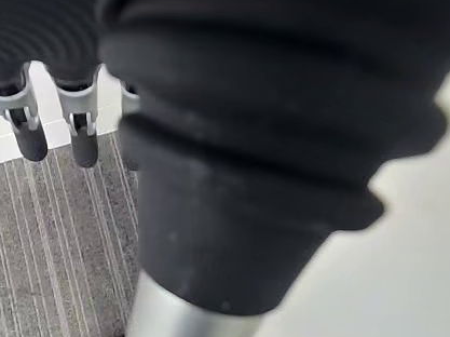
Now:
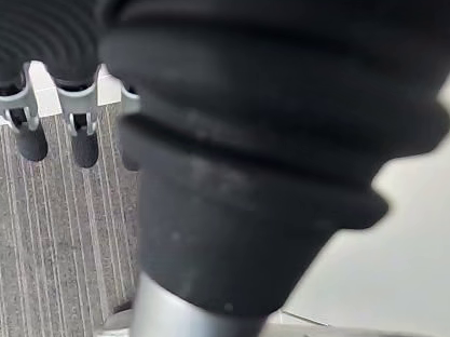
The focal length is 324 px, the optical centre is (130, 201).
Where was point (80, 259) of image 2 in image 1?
[41, 305]
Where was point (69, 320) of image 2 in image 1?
out of view
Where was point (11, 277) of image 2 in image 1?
out of view
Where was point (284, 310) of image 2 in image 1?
out of view
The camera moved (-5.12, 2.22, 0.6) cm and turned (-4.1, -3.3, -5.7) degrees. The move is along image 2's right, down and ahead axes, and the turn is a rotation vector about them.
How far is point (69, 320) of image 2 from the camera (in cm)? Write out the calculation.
Same point in image 1: out of view, so can't triangulate
Estimated depth ~ 58.9 cm
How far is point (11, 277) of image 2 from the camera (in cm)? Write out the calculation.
Same point in image 1: out of view, so can't triangulate
Estimated depth ~ 61.0 cm
